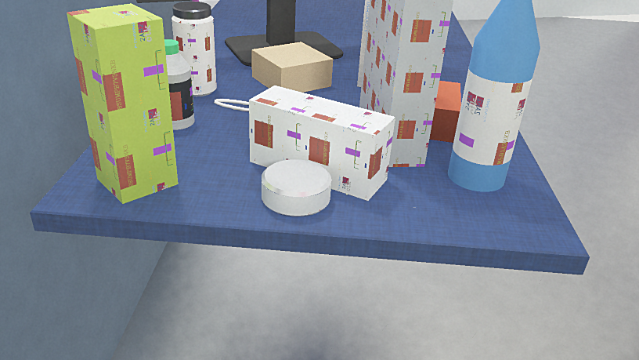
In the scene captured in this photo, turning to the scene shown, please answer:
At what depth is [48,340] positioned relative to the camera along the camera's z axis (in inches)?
46.58

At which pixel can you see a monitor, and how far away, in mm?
(275,14), 1138 mm

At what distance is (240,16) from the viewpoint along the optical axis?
4.540 ft

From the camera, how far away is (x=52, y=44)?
1.112 m

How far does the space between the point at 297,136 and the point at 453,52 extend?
653 millimetres

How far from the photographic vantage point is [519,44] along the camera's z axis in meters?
0.629

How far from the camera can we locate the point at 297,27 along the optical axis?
4.356 ft

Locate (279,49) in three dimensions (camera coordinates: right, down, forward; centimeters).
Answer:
(-7.2, -23.9, 101.6)

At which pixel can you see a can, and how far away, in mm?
(296, 187), 645 mm

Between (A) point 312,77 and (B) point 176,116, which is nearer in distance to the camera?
(B) point 176,116

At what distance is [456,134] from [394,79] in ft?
0.362

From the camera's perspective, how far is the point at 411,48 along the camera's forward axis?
0.682 metres

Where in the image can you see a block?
(446,112)

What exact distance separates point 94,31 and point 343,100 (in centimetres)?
48.9

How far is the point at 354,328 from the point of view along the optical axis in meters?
1.697

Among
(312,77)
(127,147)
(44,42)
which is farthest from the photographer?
(44,42)

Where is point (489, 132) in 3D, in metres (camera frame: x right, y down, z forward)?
(0.209, -0.058, 0.683)

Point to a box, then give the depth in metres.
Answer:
(292, 67), 0.945 metres

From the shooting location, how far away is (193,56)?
35.45 inches

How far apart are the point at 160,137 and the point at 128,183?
65 mm

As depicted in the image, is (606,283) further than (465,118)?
Yes
